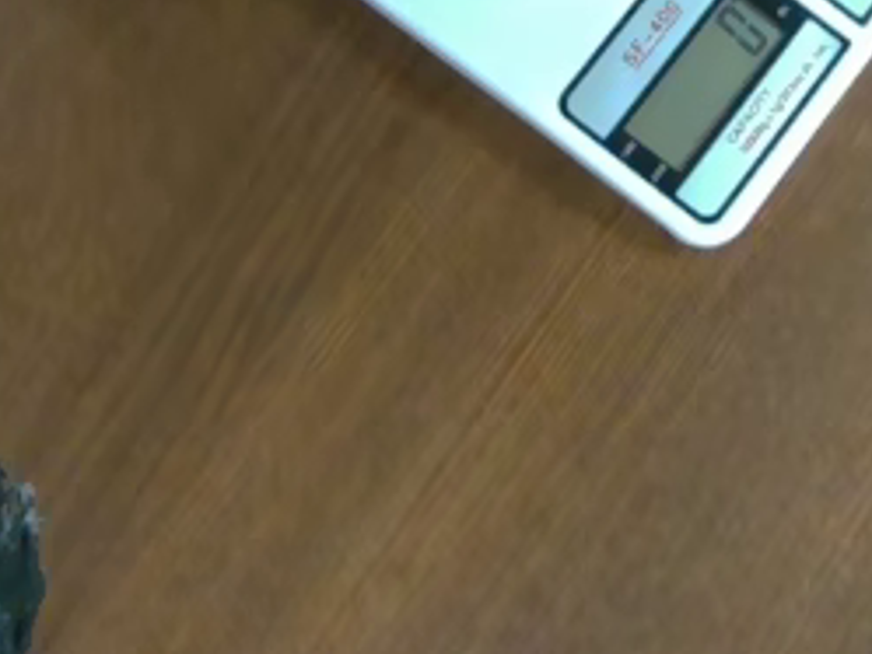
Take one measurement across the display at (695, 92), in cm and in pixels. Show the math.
Real span ≈ 5.2 cm
Edge pixels: (651, 152), (758, 10)
Apparent span = √((758 - 651)² + (152 - 10)²) = 178 px
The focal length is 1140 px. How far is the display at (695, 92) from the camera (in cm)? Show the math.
Distance from the camera = focal length · real span / apparent span = 1140 · 5.2 / 178 = 33.3 cm
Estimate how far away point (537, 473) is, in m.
0.319
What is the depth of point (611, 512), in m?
0.317
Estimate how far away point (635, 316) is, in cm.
32.7
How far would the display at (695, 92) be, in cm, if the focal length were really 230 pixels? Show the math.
Distance from the camera = focal length · real span / apparent span = 230 · 5.2 / 178 = 6.7 cm
